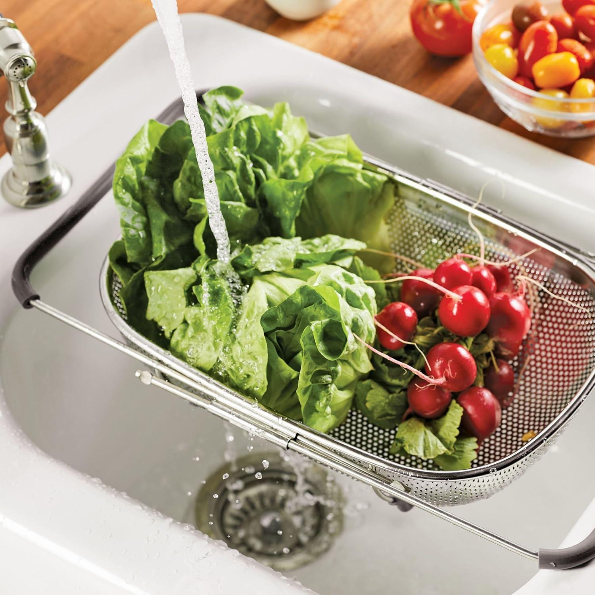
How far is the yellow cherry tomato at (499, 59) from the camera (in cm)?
135.9
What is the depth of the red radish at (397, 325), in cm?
124.7
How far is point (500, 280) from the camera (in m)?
1.29
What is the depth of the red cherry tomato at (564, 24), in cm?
136.4
